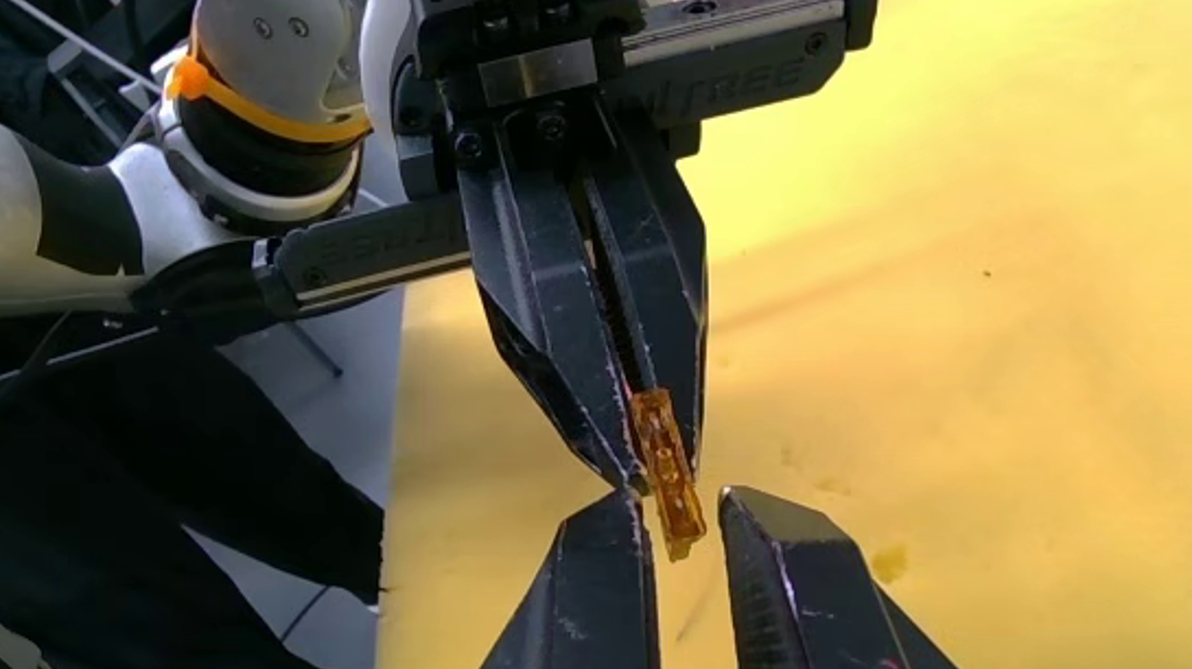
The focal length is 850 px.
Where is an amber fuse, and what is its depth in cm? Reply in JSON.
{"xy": [663, 462], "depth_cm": 9.9}
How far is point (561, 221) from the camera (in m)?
0.124
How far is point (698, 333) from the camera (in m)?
0.112
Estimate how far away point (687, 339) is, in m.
0.111
